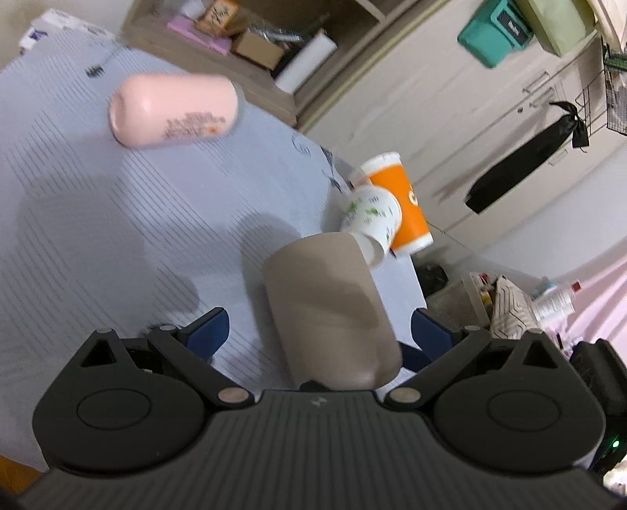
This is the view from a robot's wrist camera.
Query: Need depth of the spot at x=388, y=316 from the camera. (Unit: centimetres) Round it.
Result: Approximately 33 cm.
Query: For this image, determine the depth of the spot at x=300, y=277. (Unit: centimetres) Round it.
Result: Its depth is about 17 cm.
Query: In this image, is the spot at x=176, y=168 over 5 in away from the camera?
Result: yes
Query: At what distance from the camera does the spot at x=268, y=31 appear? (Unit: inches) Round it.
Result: That's 26 in.
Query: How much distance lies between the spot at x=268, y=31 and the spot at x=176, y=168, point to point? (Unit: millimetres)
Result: Straight line: 673 mm.
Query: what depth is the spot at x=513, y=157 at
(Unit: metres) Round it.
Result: The camera is 0.68 m from the spot at x=513, y=157.
